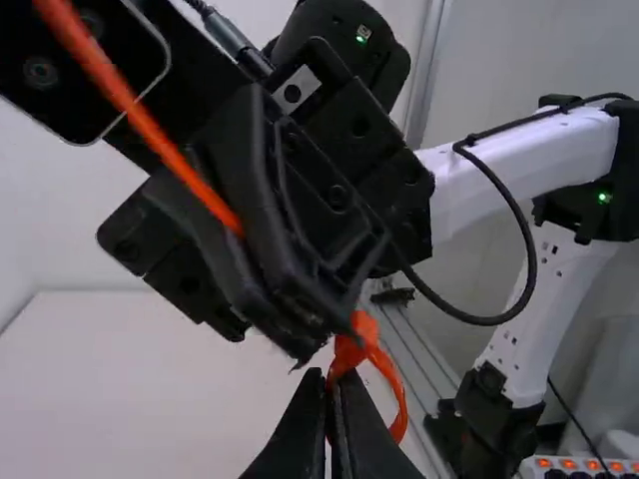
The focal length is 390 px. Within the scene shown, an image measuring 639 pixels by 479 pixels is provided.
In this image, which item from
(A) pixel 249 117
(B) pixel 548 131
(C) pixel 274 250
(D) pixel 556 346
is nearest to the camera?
(C) pixel 274 250

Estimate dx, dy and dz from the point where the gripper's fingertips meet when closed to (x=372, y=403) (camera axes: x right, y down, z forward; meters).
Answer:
(0.008, -0.005, -0.023)

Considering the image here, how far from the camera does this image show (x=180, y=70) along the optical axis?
0.125 metres

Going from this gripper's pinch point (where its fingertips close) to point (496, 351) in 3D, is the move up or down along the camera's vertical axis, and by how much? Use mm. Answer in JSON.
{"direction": "down", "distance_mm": 86}

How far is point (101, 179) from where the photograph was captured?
0.777 metres

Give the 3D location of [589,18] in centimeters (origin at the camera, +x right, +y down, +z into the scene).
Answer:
(57.0, -49.0, 84.3)

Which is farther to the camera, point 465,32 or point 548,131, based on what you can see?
point 465,32

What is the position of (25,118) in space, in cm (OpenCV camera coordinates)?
(-55.5, -22.9, 70.7)

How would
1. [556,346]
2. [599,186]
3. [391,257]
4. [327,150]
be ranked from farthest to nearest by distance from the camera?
[556,346] > [599,186] > [391,257] > [327,150]

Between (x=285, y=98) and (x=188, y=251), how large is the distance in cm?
6.2

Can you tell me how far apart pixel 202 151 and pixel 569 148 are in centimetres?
29.3

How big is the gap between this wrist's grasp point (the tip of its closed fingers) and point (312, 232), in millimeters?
43

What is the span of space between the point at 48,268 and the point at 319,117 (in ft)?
2.996

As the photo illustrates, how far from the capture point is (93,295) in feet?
2.774

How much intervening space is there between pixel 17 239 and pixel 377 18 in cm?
86.3

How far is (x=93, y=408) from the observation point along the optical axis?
570mm

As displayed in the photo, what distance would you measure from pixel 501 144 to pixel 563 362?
1338 mm

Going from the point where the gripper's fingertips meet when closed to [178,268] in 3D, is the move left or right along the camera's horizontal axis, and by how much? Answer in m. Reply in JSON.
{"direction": "left", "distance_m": 0.053}

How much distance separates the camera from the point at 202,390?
63.0 centimetres

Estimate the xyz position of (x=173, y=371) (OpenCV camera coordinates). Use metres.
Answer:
(-0.264, 0.220, 0.662)

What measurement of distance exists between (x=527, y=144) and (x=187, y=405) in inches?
22.81

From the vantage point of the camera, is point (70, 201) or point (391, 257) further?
point (70, 201)

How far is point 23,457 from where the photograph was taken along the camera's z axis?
0.489 m

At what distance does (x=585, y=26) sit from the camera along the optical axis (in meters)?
0.847

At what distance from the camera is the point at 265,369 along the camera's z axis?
2.287ft

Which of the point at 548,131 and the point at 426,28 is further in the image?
the point at 426,28

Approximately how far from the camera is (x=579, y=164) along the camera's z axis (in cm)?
30.4
